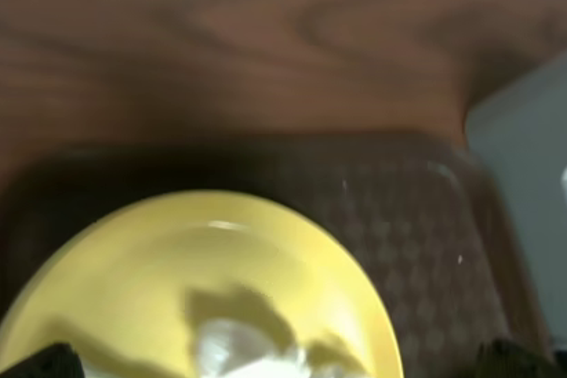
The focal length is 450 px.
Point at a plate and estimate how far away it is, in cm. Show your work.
Pixel: (197, 255)
Edge pixels: (39, 272), (395, 339)
Span in pixels = sqrt((395 - 39)^2 + (339 - 272)^2) = 362 px
Actual span ≈ 16.8 cm
Distance from the camera = focal length * actual span / span in pixels = 450 * 16.8 / 362 = 20.9 cm
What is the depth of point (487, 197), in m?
0.290
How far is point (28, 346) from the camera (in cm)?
18.2
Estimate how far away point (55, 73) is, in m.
0.237
